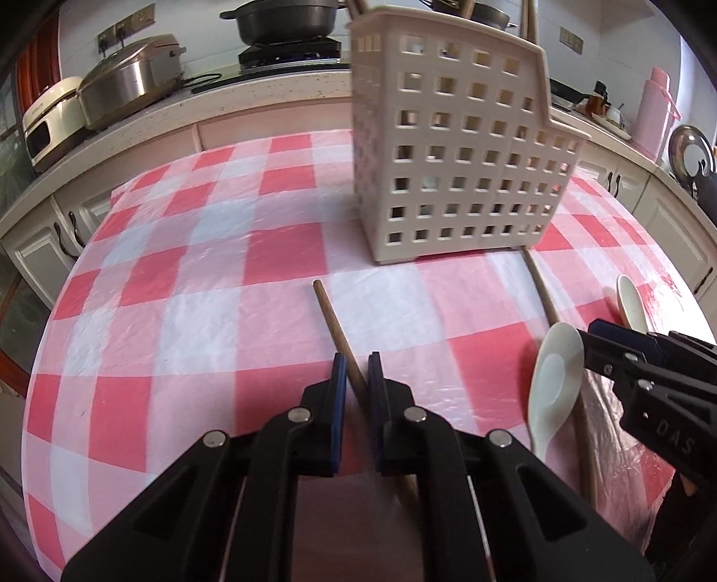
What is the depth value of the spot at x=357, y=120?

15.2cm.

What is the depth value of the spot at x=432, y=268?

17.8cm.

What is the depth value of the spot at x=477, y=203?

14.9cm.

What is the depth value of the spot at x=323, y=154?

30.4cm.

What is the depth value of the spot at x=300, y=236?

19.9cm.

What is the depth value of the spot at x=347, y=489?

9.7cm.

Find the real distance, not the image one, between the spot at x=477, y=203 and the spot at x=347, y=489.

16.6cm.

